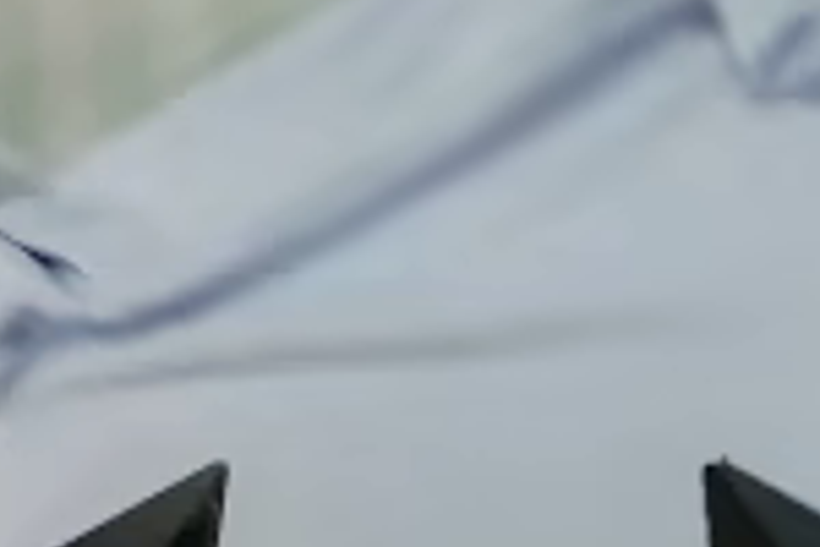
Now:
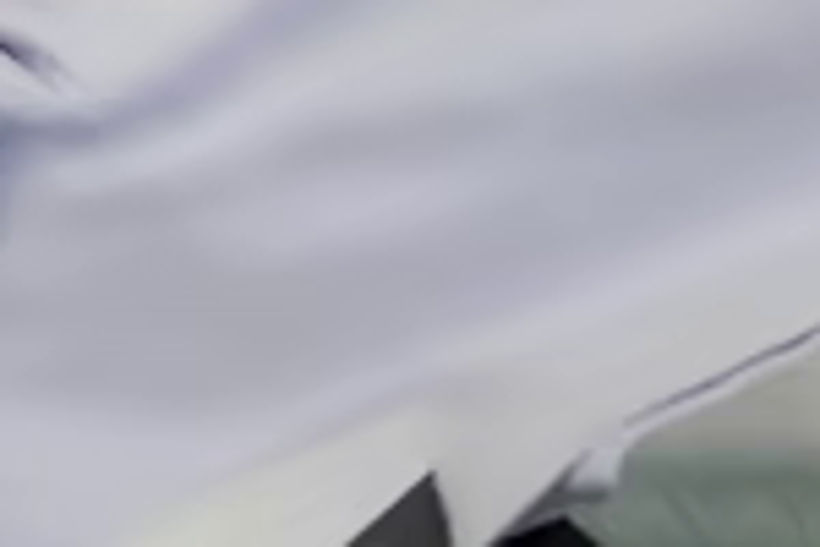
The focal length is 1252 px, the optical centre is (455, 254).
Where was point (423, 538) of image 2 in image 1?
on the gripper
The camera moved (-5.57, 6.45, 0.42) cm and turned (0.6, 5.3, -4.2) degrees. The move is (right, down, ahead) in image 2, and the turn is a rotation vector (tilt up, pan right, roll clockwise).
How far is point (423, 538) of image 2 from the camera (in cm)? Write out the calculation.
Same point in image 1: it moves with the camera, so can't triangulate
Estimated depth ≈ 16.3 cm
